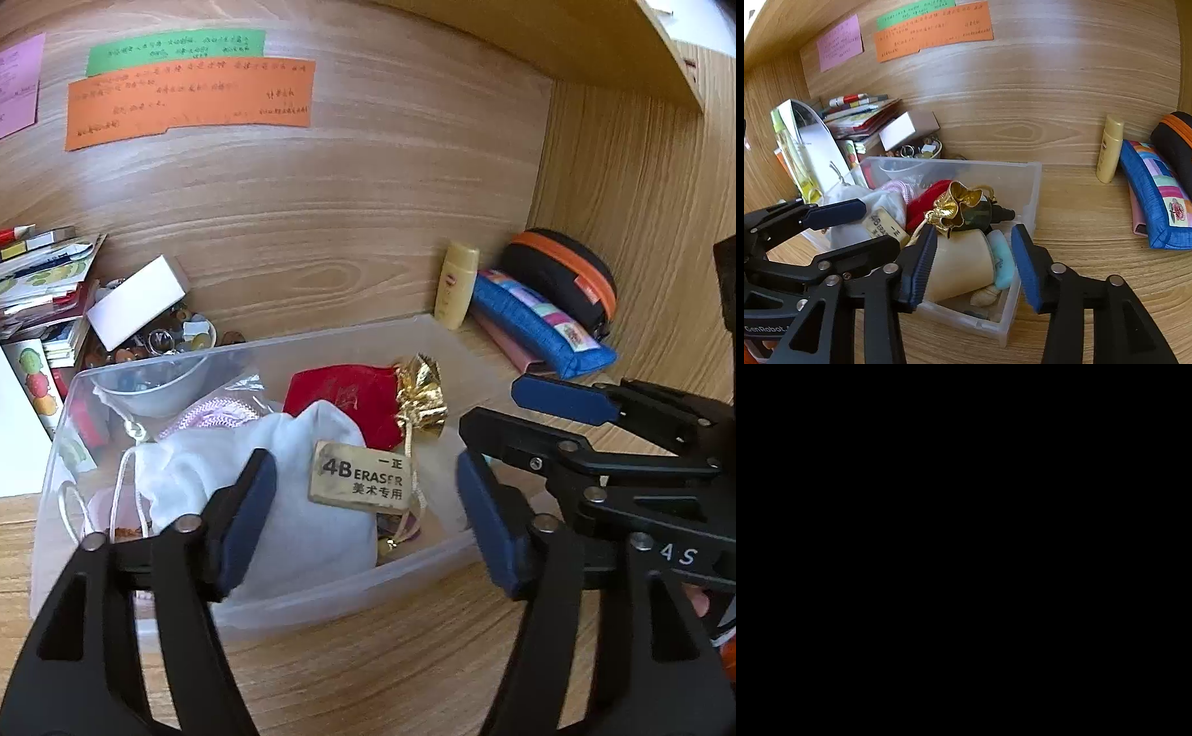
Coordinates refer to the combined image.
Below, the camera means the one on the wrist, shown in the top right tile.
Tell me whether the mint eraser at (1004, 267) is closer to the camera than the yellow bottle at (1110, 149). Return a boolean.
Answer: true
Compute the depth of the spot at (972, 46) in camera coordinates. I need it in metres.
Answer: 0.248 metres
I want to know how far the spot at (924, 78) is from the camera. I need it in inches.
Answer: 11.7 inches
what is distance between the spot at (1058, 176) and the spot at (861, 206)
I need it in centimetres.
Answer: 27.8 centimetres
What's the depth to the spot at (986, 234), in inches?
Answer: 7.4 inches
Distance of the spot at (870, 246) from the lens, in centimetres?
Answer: 10.2 centimetres
